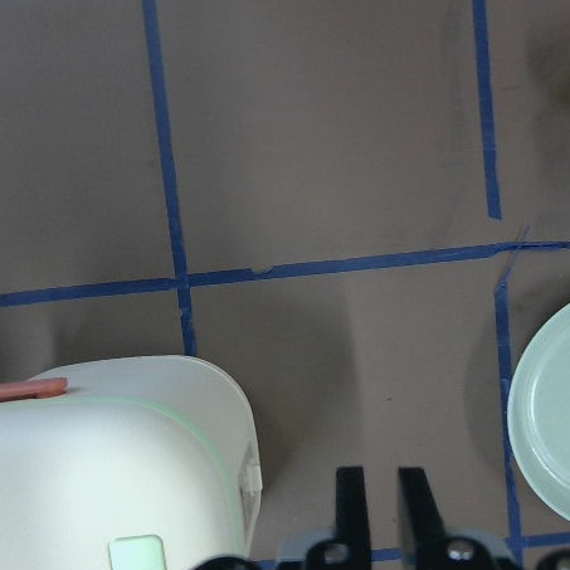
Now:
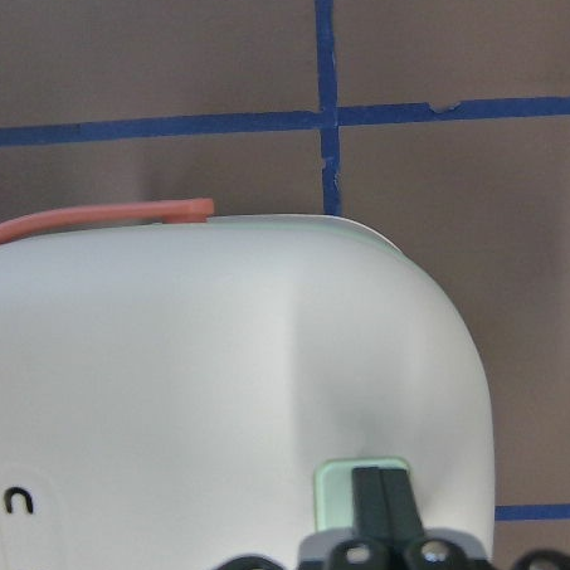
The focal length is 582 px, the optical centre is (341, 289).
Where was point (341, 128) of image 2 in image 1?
[191, 288]
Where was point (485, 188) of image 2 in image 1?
[295, 324]
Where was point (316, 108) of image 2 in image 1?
[173, 276]
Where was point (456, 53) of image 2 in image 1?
[266, 234]
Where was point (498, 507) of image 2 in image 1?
hidden
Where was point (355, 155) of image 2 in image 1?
[202, 306]
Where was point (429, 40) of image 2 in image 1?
[247, 227]
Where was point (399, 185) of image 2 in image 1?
[235, 325]
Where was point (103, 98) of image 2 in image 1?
[22, 277]
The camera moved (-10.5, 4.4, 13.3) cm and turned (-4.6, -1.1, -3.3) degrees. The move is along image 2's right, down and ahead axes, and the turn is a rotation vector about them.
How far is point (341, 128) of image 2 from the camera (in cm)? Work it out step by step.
Match in image 1: (191, 288)
Lens distortion: small
With the camera's turn undone = (191, 288) rotated by (4.6, 1.1, 3.3) degrees = (204, 233)
Disparity in x = 204 − 341 = -137 px
Pixels from centre = 204 − 341 = -137 px
Depth = (focal length × move right − pixels from centre × move ahead) ÷ disparity = (582 × (-10.5) − (-137) × 13.3) ÷ (-137) = (-6111 − (-1822.1)) ÷ (-137) = -4288.9 ÷ (-137) = 31.3 cm
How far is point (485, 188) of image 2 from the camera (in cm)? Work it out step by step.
Match in image 1: (295, 324)
Lens distortion: small
With the camera's turn undone = (295, 324) rotated by (4.6, 1.1, 3.3) degrees = (306, 275)
Disparity in x = 306 − 485 = -179 px
Pixels from centre = 306 − 341 = -35 px
Depth = (focal length × move right − pixels from centre × move ahead) ÷ disparity = (582 × (-10.5) − (-35) × 13.3) ÷ (-179) = (-6111 − (-465.5)) ÷ (-179) = -5645.5 ÷ (-179) = 31.5 cm
